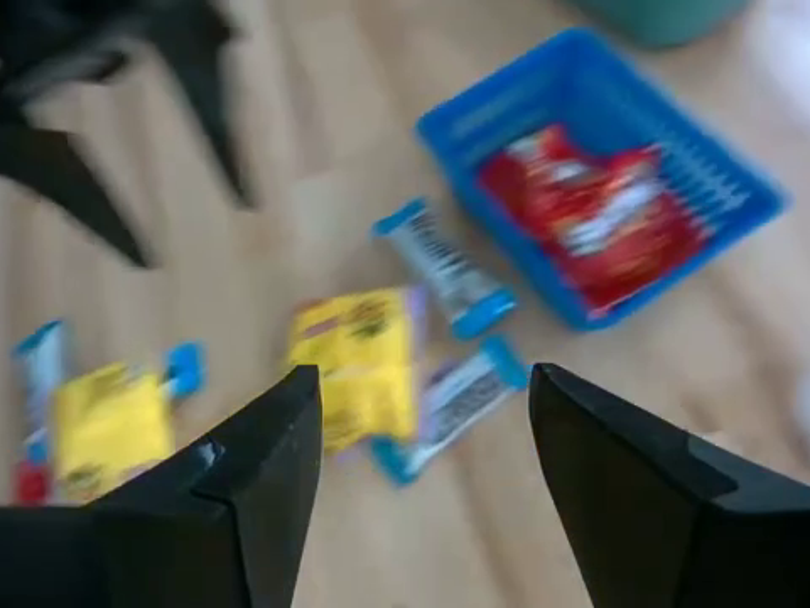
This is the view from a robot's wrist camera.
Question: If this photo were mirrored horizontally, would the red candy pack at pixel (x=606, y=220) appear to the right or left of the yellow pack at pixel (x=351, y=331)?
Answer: Left.

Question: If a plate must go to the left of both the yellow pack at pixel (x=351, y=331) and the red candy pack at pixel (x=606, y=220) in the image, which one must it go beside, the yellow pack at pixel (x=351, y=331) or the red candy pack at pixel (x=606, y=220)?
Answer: The yellow pack.

